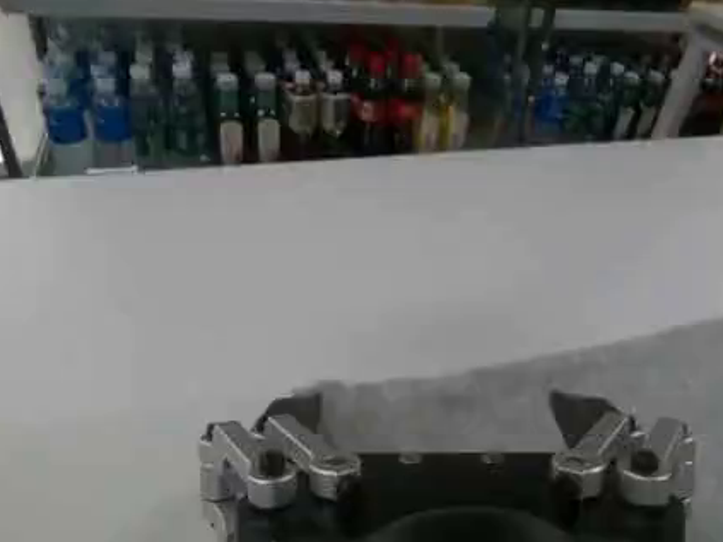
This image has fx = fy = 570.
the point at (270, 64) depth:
1.188 m.
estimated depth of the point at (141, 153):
1.136 m.
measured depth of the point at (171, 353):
0.263 m.
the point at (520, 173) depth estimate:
0.426 m.
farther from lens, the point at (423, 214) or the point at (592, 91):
The point at (592, 91).
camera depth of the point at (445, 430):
0.237 m.
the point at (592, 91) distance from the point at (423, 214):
1.161 m.
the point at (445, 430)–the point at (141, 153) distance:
1.055 m.
